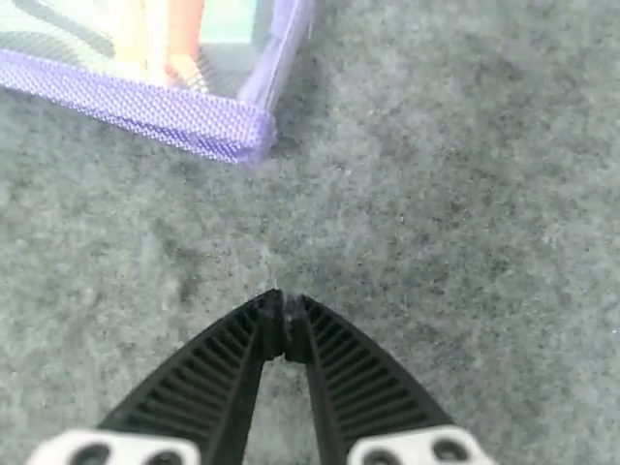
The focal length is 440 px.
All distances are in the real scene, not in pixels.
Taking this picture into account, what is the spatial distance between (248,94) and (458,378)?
4.31 inches

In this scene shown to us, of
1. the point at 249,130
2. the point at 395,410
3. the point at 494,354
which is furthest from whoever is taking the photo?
the point at 494,354

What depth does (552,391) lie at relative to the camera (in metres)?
0.134

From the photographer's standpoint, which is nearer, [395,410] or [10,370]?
[395,410]

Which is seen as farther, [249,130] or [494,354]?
[494,354]

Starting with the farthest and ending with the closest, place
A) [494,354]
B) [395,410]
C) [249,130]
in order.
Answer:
[494,354] > [249,130] > [395,410]

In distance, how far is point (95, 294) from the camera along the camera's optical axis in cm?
13.4

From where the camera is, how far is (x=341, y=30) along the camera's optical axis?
0.148m

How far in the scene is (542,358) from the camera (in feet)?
0.444

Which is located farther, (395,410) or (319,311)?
(319,311)

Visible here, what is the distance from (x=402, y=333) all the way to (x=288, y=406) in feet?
0.134

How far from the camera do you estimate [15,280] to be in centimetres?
13.3

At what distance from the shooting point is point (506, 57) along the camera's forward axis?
0.489ft

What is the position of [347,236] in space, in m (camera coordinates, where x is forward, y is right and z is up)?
(0.139, 0.009, -0.001)

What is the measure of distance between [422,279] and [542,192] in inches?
1.94

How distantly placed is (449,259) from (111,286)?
0.345 feet

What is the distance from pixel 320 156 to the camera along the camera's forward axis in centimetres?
14.2

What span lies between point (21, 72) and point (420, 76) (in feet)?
0.408

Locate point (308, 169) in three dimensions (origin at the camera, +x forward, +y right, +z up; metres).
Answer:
(0.141, -0.004, 0.021)

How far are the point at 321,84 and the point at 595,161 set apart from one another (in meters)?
0.094

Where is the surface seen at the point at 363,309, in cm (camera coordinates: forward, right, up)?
(13.6, 1.4, -2.4)

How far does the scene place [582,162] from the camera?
145 mm

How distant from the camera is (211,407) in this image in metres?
0.086
